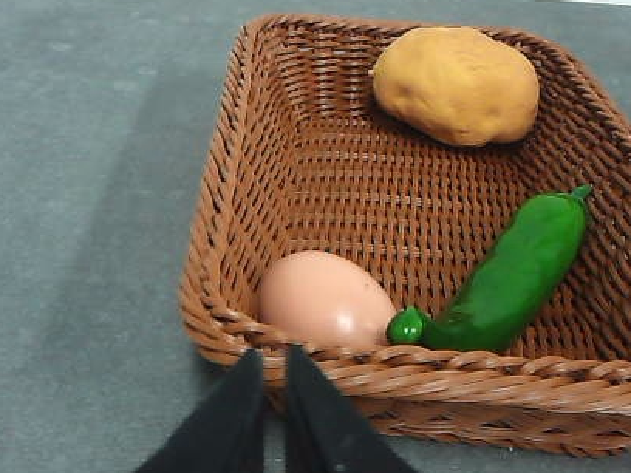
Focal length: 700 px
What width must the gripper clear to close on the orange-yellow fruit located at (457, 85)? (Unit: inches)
2.5 in
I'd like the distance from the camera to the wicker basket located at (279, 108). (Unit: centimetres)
40.7 cm
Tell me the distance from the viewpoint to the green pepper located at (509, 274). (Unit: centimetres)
28.1 cm
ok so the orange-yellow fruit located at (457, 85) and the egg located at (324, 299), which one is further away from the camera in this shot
the orange-yellow fruit
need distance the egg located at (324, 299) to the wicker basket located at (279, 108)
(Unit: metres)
0.180 m
